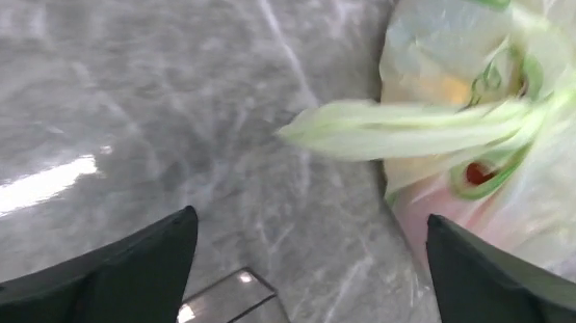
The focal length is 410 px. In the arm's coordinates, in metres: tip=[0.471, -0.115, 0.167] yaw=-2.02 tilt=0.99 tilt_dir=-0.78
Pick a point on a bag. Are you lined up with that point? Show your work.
Bag: pixel (537, 108)
Going straight down, the gripper lands at: (224, 203)
Offset right in the image ≈ 0.168 m
Offset up in the image ≈ 0.063 m
Image right, in the arm's axes = (cos(yaw), sin(yaw)) = (cos(-2.02), sin(-2.02)) = (-0.434, -0.901)
Image up, in the arm's axes = (-sin(yaw), cos(yaw)) = (0.901, -0.434)
Move = offset right × image right + offset up × image up = 0.168 × (-0.434, -0.901) + 0.063 × (0.901, -0.434) = (-0.016, -0.179) m
New position = tip + move = (0.471, -0.115) + (-0.016, -0.179) = (0.455, -0.294) m
Length of the move = √((-0.016)² + (-0.179)²) = 0.180 m
Lined up (within 0.02 m)? 0.180 ≥ 0.02, so no
